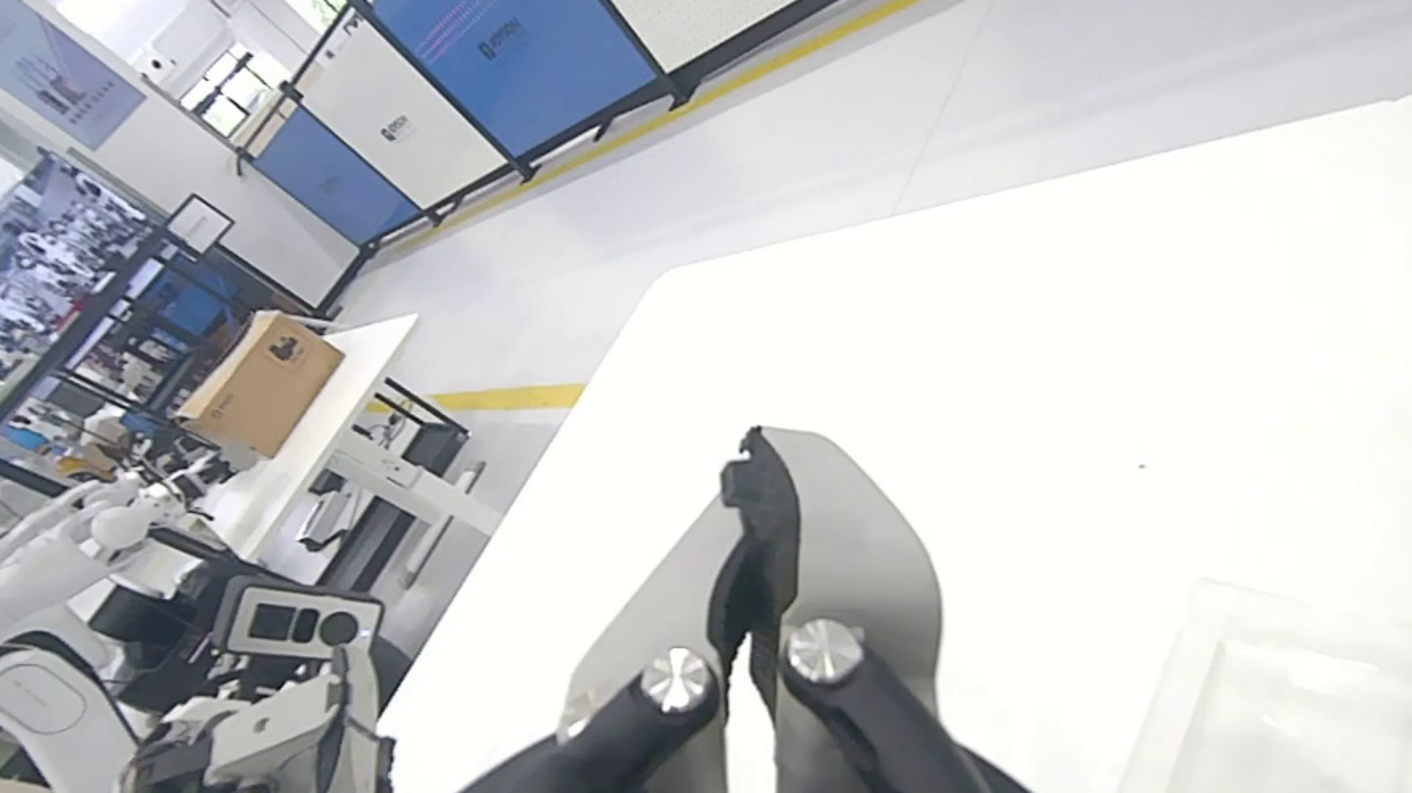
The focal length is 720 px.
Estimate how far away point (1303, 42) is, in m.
1.31
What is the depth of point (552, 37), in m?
3.00
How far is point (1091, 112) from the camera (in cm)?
155.9
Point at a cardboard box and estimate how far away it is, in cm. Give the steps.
Pixel: (256, 393)
Opposite edges: (220, 441), (303, 326)
Span in pixels = sqrt((303 - 220)^2 + (441 - 326)^2) = 142 px
Real span: about 32.2 cm
Distance from the camera = focal length * real span / span in pixels = 720 * 32.2 / 142 = 163.3 cm
